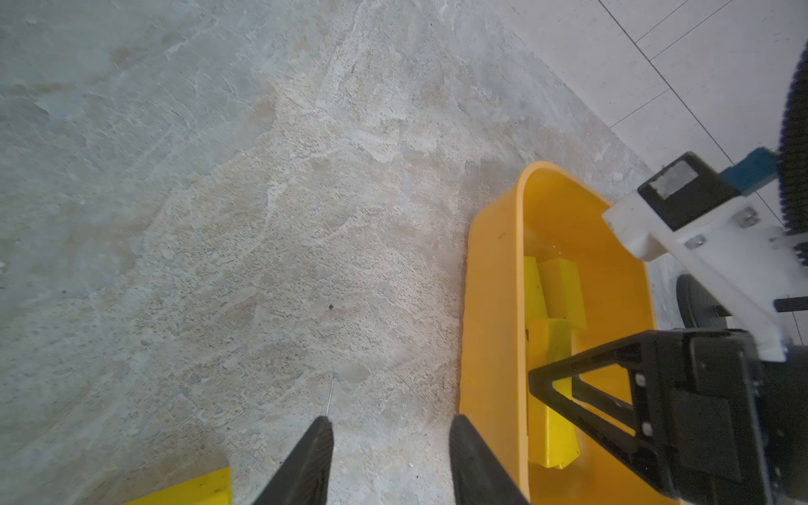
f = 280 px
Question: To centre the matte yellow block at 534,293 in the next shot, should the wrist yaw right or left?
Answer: right

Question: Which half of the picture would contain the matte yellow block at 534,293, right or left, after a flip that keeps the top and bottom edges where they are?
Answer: left

